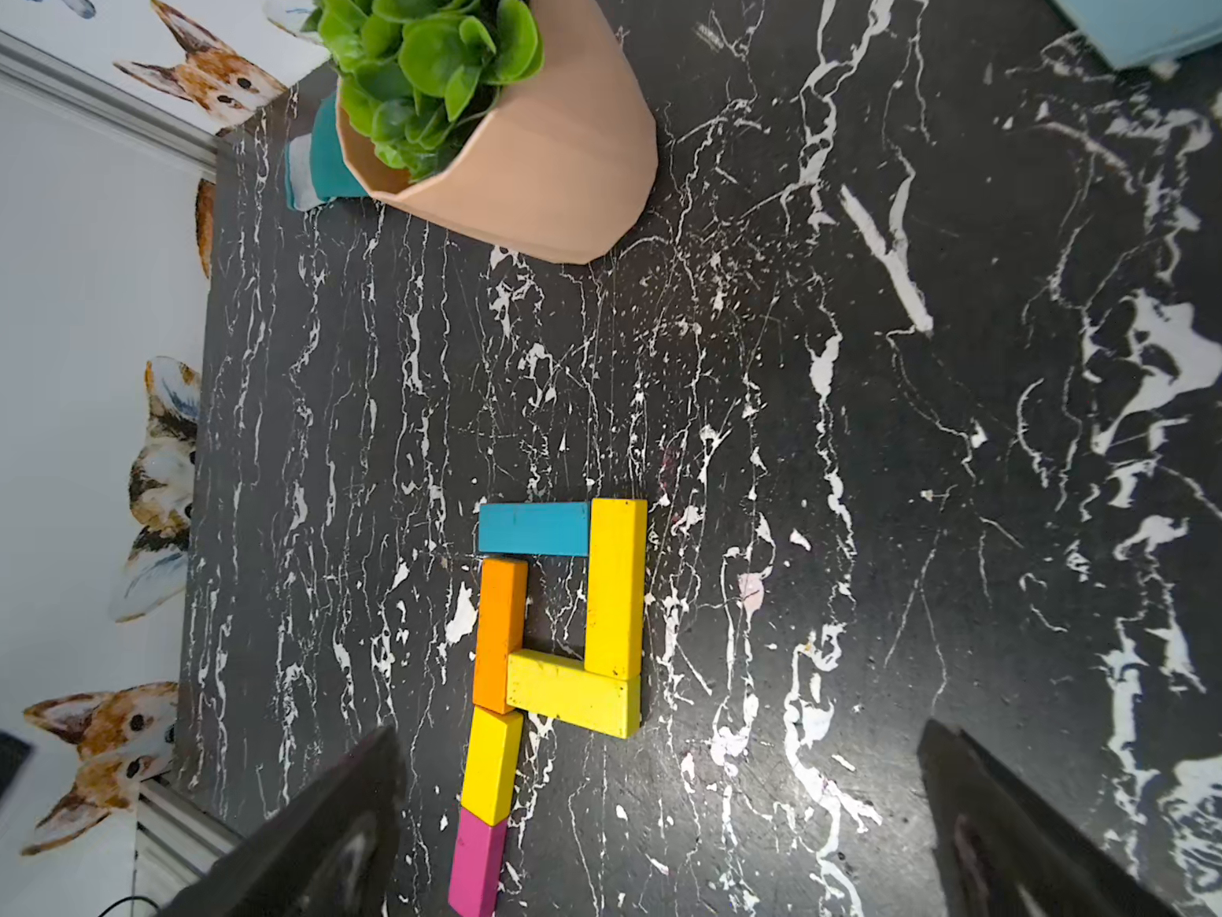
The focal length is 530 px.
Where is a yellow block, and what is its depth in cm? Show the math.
Position in the image: (550, 685)
Endpoints: (565, 722), (581, 664)
Apparent size = sqrt((581 - 565)**2 + (722 - 664)**2) = 60 px
True size ~ 3.3 cm
Depth = focal length * true size / apparent size = 530 * 3.3 / 60 = 29.1 cm
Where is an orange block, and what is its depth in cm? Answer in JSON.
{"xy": [503, 574], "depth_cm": 33.6}
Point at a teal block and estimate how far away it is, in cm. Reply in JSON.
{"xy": [518, 528], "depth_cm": 33.2}
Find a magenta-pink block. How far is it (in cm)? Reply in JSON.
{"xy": [481, 840], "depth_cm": 33.2}
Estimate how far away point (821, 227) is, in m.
0.264
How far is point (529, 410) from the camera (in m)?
0.355
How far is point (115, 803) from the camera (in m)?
0.616
